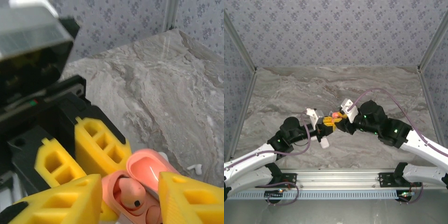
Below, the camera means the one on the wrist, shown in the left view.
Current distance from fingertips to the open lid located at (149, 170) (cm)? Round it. 2
